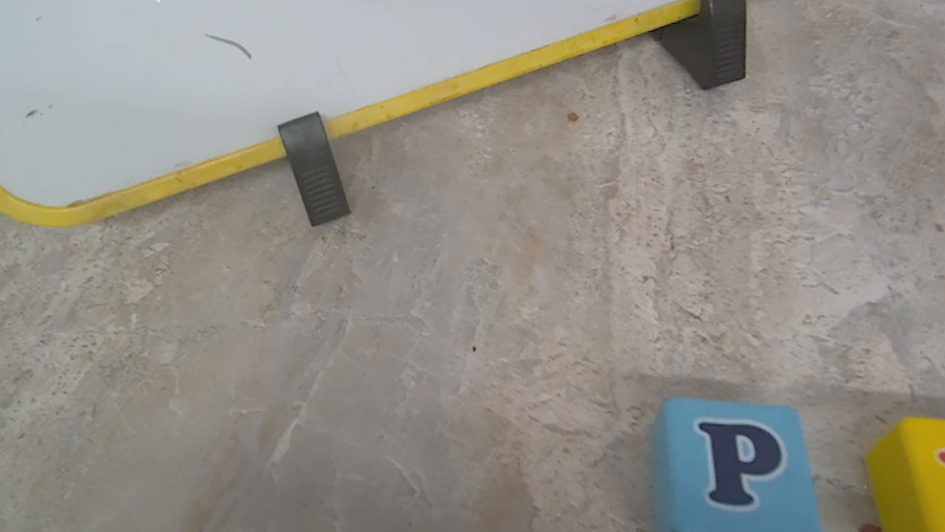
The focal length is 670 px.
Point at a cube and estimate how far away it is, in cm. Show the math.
Pixel: (735, 506)
Edge pixels: (654, 485), (811, 485)
Size in the image = 811 - 654 = 157 px
Real size ≈ 3.1 cm
Depth = focal length · real size / size in the image = 670 · 3.1 / 157 = 13.2 cm
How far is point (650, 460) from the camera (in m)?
0.158
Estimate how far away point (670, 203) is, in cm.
19.9
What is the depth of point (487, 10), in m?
0.206
